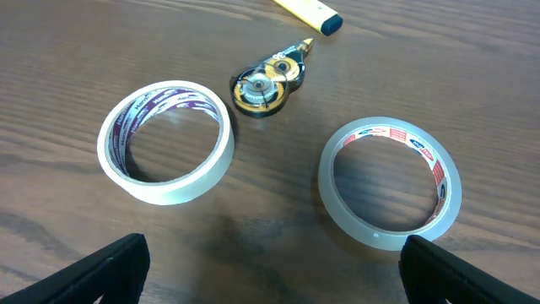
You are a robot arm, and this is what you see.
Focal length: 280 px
Taking the white roll at x=164, y=138 as reference, does the black-and-gold correction-tape dispenser at x=269, y=83 lie to the right or left of it in the picture? Answer in JSON.
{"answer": "right"}
is the white roll at x=164, y=138 down or up from the black-and-gold correction-tape dispenser at x=269, y=83 in the photo? one word answer
Answer in JSON.
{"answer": "down"}
